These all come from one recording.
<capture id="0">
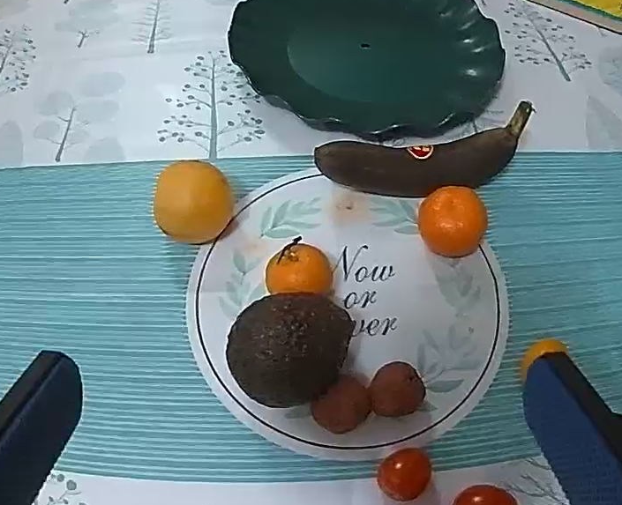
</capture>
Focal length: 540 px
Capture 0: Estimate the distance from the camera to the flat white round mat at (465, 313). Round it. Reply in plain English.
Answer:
Around 0.33 metres.
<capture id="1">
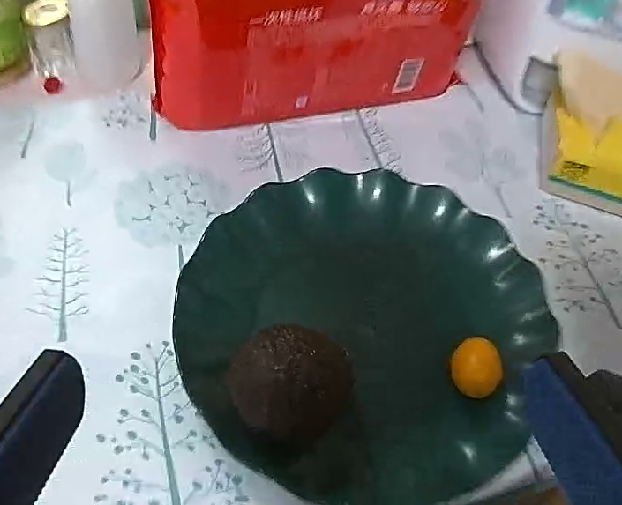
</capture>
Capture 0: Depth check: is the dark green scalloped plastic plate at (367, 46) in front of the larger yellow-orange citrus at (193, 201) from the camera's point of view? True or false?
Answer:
false
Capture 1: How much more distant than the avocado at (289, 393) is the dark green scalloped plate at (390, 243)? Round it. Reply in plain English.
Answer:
0.12 metres.
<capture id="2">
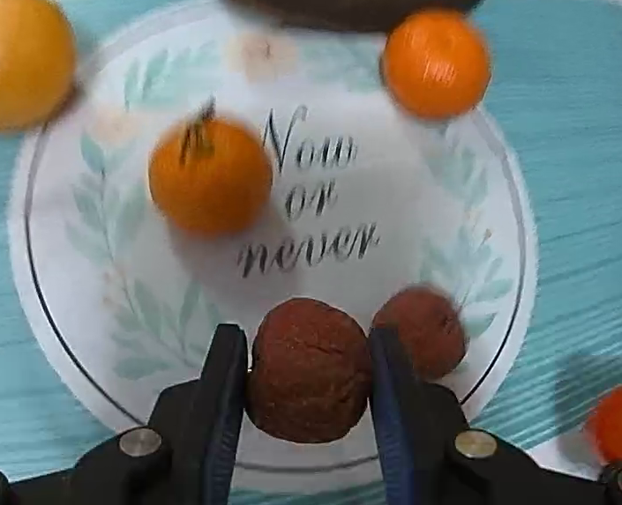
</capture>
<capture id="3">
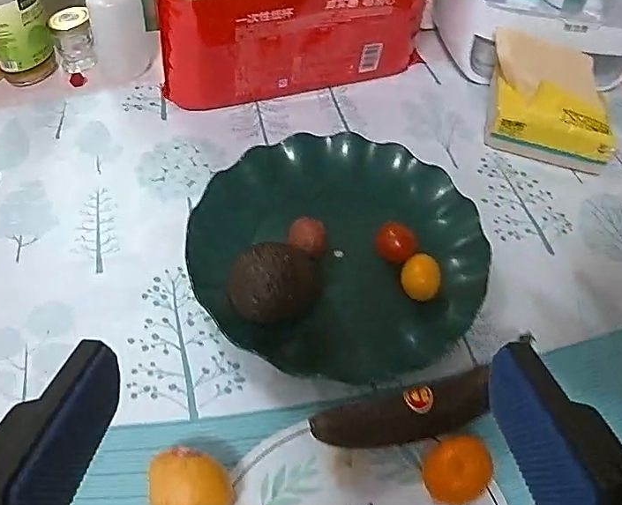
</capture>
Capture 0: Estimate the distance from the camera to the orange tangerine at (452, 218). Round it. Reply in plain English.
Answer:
Somewhere near 0.33 metres.
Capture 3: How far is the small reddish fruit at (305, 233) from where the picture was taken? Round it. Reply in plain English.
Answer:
Around 0.41 metres.
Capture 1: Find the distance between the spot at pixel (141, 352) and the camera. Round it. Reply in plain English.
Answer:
Looks like 0.32 metres.
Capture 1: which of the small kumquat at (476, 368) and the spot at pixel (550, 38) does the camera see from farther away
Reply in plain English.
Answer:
I'd go with the spot at pixel (550, 38).
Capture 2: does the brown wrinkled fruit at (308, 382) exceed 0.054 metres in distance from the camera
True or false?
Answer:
true
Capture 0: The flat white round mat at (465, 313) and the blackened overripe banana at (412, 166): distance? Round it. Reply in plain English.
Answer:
Straight line: 0.10 metres.
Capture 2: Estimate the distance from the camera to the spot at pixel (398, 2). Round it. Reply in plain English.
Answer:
That's 0.21 metres.
